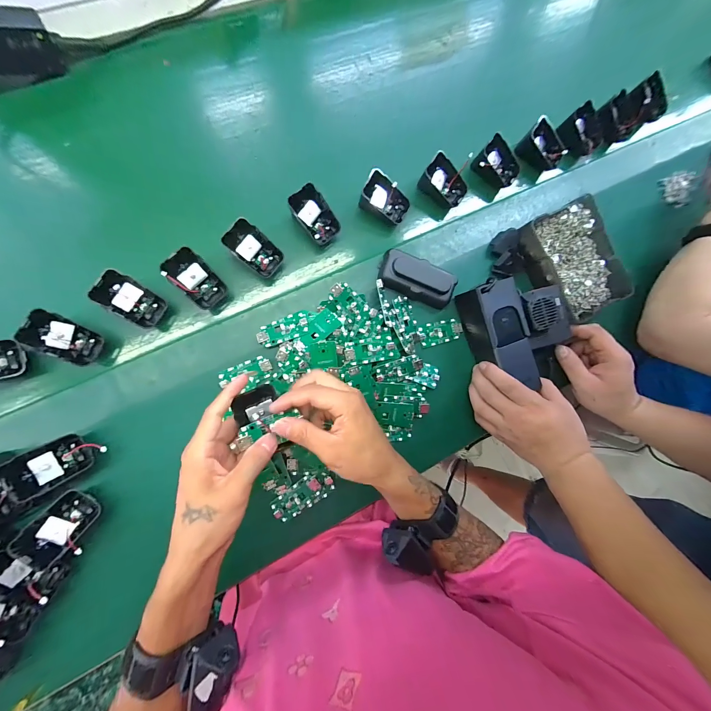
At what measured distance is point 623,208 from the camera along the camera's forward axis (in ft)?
1.795

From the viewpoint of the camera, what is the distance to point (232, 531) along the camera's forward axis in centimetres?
25.4

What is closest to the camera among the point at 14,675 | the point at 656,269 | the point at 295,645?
the point at 295,645

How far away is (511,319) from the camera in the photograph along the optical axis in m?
0.389

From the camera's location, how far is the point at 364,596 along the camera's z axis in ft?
0.927

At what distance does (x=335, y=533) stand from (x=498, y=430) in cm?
27.0

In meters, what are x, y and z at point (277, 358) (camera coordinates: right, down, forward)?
(-0.099, 0.003, 0.377)

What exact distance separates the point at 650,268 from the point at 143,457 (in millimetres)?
789

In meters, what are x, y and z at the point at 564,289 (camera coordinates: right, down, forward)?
(0.303, -0.096, 0.435)

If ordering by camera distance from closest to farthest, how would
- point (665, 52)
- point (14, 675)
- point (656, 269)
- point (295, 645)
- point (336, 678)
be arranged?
point (336, 678), point (295, 645), point (14, 675), point (656, 269), point (665, 52)

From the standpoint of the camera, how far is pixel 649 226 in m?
0.505

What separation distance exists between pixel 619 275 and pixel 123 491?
741 mm

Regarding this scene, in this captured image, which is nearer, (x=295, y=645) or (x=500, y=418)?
(x=295, y=645)

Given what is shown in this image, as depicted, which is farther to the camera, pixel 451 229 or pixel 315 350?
pixel 451 229

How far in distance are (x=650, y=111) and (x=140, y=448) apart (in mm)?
953

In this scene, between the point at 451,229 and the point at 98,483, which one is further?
the point at 451,229

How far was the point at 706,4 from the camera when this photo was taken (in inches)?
30.67

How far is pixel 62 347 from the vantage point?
33.7 centimetres

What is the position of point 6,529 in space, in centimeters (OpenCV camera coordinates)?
(-36.7, 18.2, 31.4)

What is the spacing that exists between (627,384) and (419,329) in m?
0.286

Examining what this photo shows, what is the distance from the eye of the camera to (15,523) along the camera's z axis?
32.0cm

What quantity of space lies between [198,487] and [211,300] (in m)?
0.224

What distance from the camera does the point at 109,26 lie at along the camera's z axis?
0.386m
